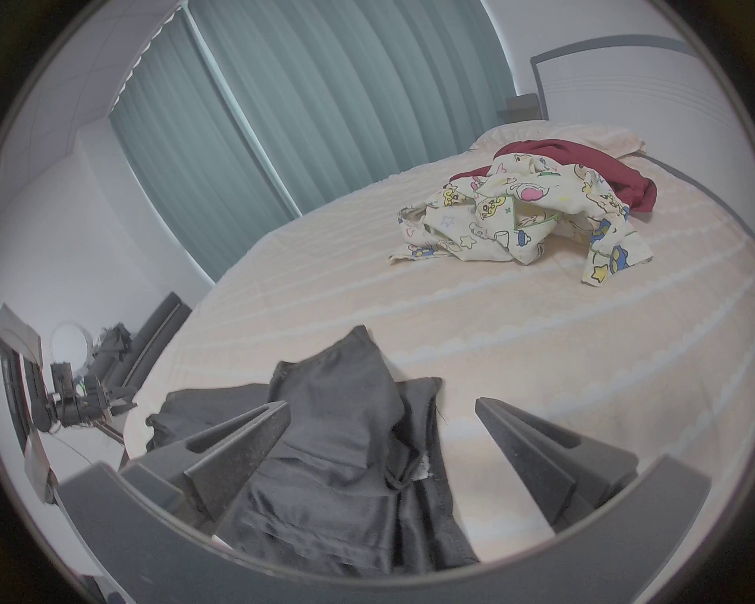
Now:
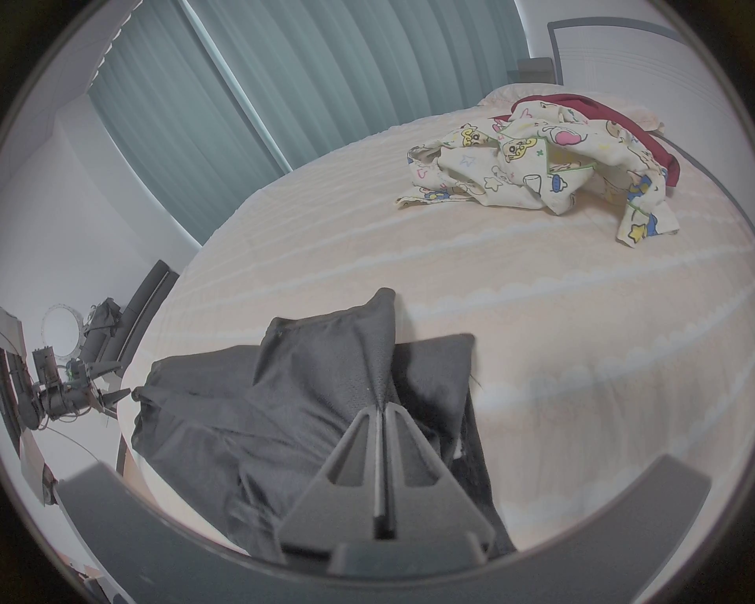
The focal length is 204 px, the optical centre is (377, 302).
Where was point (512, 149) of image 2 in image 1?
[485, 208]
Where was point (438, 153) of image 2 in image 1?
[424, 212]
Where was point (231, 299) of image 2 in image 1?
[244, 340]
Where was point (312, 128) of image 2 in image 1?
[319, 175]
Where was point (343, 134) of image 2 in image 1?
[348, 181]
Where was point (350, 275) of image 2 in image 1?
[348, 325]
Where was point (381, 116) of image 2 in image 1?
[382, 163]
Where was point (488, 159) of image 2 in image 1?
[466, 217]
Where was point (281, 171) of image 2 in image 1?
[290, 214]
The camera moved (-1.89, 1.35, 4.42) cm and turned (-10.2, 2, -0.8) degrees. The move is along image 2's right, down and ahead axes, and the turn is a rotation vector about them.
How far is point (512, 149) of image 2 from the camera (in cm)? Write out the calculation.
Match in image 1: (485, 208)
Lens distortion: too large to triangulate
Depth by eye ≈ 18.4 cm
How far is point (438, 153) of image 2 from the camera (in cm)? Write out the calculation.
Match in image 1: (424, 212)
Lens distortion: too large to triangulate
Depth by eye ≈ 27.0 cm
